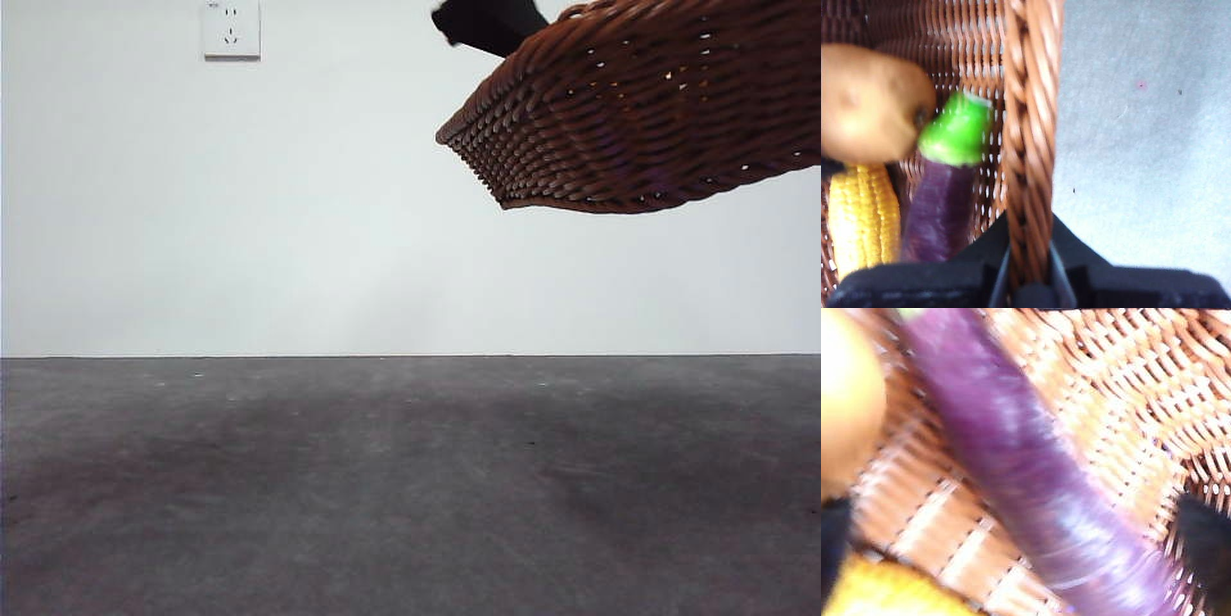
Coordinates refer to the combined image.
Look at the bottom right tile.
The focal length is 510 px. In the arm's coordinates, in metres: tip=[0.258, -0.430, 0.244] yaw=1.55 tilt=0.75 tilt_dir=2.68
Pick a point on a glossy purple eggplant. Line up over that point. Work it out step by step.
Glossy purple eggplant: pixel (1031, 473)
Where the gripper would land: (971, 521)
Gap right in the image ≈ 0.023 m
Gap up in the image ≈ 0.017 m
Image right, in the arm's axes = (cos(yaw), sin(yaw)) = (cos(1.55), sin(1.55)) = (0.021, 1.000)
Image up, in the arm's axes = (-sin(yaw), cos(yaw)) = (-1.000, 0.021)
Move = gap right * image right + gap up * image up = 0.023 * (0.021, 1.000) + 0.017 * (-1.000, 0.021) = (-0.017, 0.023) m
Goal = tip + move = (0.258, -0.430) + (-0.017, 0.023) = (0.241, -0.407) m
Length of the move = sqrt((-0.017)^2 + 0.023^2) = 0.029 m
Lined up already (within 0.02 m)? 0.029 >= 0.02, so no
